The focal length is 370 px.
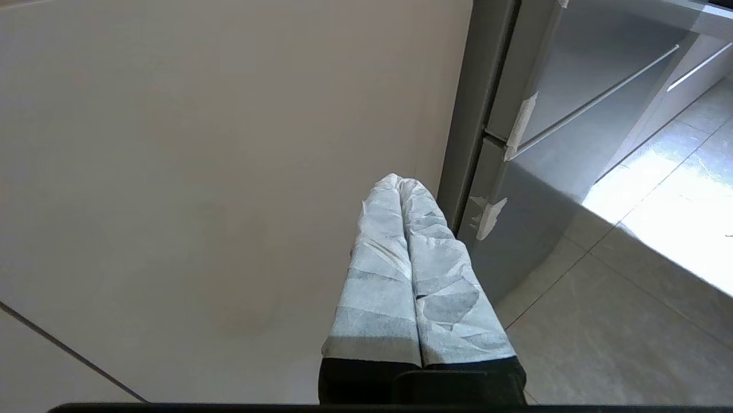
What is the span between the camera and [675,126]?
5.575ft

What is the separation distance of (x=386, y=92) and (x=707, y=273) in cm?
138.4

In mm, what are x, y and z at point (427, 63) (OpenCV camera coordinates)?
(68, -180, 449)

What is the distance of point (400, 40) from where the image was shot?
0.400m

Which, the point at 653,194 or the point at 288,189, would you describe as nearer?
the point at 288,189

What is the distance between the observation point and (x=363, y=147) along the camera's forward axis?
457mm

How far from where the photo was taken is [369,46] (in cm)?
37.6

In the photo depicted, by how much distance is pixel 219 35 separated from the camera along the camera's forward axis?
282mm

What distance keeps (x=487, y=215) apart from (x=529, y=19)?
0.294 m

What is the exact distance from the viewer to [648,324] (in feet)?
3.641

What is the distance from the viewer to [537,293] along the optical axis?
1.165m

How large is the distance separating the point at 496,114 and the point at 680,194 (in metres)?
1.375

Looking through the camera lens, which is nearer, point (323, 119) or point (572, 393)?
point (323, 119)

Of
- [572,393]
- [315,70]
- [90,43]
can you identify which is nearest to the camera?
[90,43]

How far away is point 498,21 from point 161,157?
0.399 m

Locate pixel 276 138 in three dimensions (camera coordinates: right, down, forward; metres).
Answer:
(-0.093, -0.074, 0.368)

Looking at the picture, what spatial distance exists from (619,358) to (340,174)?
1.045 meters

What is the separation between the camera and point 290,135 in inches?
14.80

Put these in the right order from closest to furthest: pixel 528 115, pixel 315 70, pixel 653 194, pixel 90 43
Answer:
pixel 90 43 < pixel 315 70 < pixel 528 115 < pixel 653 194

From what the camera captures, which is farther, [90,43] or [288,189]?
[288,189]

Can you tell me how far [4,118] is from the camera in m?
0.225

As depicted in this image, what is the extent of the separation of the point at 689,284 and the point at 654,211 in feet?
0.984

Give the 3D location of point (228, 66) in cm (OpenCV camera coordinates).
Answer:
(-11.5, -11.9, 30.0)
